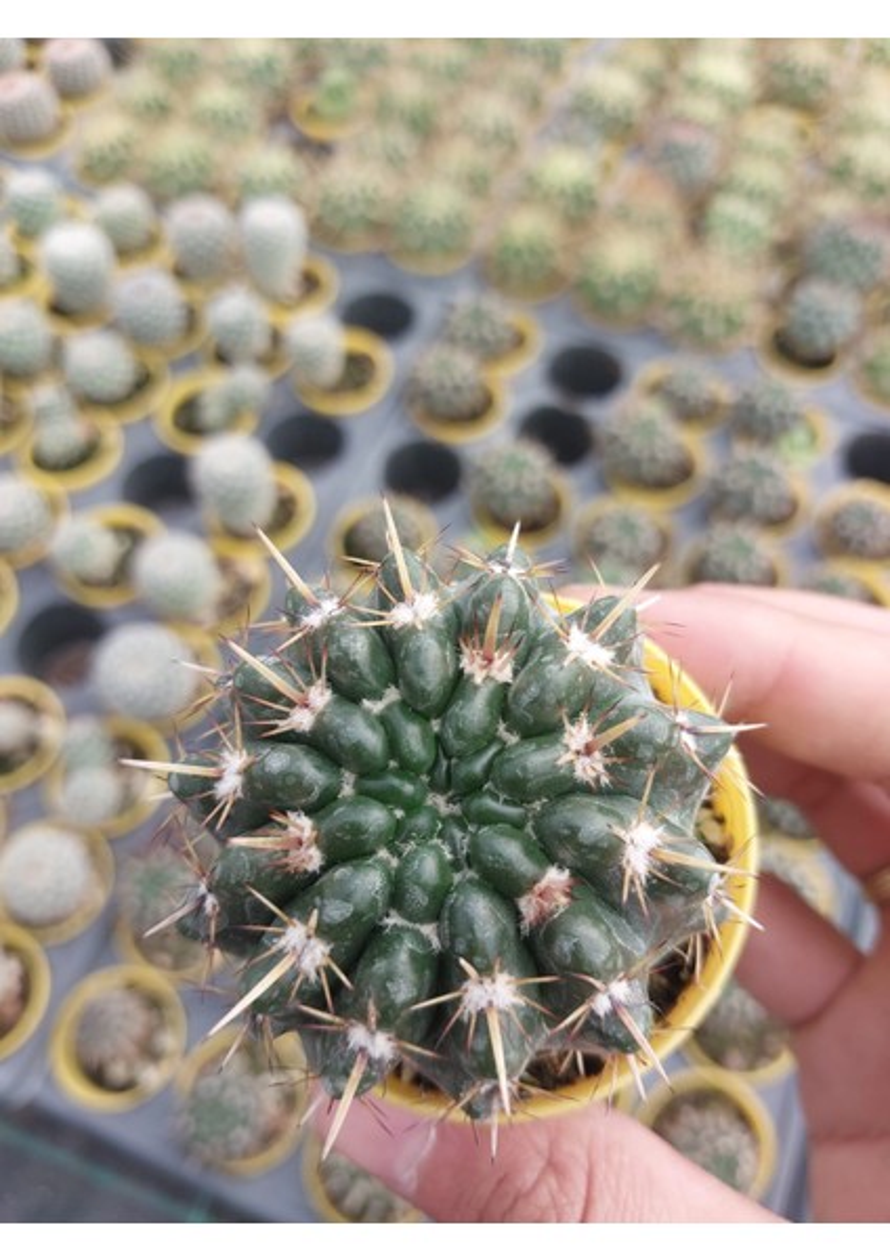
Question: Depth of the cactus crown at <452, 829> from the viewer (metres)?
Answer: In this image, the depth of the cactus crown at <452, 829> is roughly 0.163 m.

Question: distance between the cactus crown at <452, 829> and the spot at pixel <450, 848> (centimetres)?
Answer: Straight-line distance, the cactus crown at <452, 829> to the spot at pixel <450, 848>: 0.2 cm.

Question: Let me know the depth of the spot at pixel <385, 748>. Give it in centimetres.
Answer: The depth of the spot at pixel <385, 748> is 16.3 cm.

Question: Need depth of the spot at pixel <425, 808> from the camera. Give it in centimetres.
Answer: Seen from the camera, the spot at pixel <425, 808> lies at a depth of 16.3 cm.

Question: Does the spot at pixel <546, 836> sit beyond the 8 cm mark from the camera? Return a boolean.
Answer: True

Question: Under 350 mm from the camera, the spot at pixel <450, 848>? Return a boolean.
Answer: True

